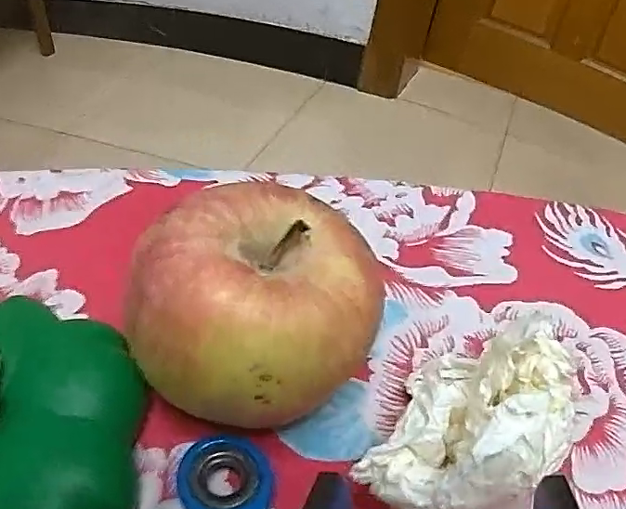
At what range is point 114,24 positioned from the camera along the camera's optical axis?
1601 millimetres

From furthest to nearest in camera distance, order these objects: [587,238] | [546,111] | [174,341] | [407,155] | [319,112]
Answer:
[546,111] > [319,112] > [407,155] > [587,238] > [174,341]

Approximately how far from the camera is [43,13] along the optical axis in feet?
4.789

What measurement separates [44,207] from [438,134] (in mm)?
1222

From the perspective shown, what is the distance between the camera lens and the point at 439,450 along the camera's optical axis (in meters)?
0.124

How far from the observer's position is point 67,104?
1.375 metres

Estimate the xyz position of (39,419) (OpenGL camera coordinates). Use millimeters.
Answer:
(-79, -42, -143)

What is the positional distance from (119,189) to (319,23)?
1.281 m

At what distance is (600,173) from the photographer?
52.11 inches

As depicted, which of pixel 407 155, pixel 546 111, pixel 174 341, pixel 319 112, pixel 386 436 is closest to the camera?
pixel 174 341

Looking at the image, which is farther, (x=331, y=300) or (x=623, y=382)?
(x=623, y=382)

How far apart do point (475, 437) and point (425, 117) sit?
1368mm

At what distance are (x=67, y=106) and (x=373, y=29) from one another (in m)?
0.799

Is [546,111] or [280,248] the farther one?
[546,111]

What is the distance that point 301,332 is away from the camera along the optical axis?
0.136m

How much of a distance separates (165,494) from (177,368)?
0.139ft

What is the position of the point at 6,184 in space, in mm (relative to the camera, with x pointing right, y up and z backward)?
(-154, 39, -254)

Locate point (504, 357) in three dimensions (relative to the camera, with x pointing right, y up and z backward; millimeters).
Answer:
(47, -25, -134)

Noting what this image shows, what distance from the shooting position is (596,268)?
0.238m

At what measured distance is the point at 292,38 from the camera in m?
1.452

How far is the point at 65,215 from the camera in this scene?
0.240 metres

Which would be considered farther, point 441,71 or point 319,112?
point 441,71

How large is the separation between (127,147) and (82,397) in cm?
118.3
